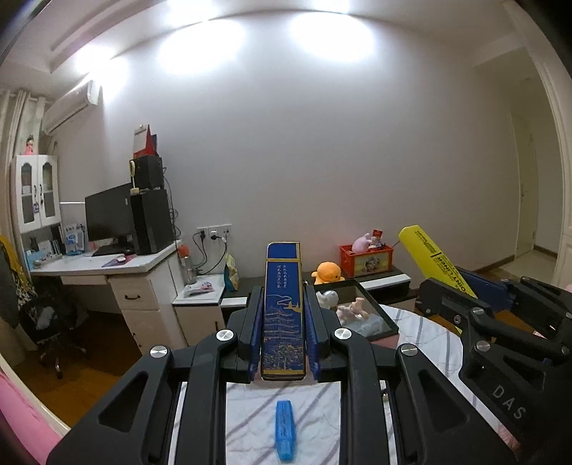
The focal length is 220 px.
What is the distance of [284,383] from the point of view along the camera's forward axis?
0.986ft

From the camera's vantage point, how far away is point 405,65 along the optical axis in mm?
1218

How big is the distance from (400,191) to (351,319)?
4.618ft

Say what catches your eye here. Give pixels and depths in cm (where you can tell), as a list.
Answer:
- blue highlighter (285,435)
- dark open-top box (375,309)
- monitor (107,213): 120.5 cm

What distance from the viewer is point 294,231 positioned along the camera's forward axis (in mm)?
1464

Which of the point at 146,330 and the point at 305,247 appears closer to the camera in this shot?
the point at 146,330

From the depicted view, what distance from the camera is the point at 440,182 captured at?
1445mm

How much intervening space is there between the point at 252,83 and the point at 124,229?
1318 millimetres

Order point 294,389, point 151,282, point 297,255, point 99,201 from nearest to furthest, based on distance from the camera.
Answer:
point 297,255 < point 294,389 < point 151,282 < point 99,201

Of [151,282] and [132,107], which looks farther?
[132,107]

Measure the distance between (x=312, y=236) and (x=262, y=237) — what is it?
0.34m

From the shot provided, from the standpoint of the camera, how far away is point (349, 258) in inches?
52.24

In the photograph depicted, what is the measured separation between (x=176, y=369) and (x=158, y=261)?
117.0cm

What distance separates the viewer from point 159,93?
1.20 m

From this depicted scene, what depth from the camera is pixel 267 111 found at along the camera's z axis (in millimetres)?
1287

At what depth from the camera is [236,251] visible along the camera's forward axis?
147.5 centimetres

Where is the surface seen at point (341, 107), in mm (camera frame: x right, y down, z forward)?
(422, -883, 1301)

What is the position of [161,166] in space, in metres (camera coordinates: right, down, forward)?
(-0.765, -0.444, 1.214)
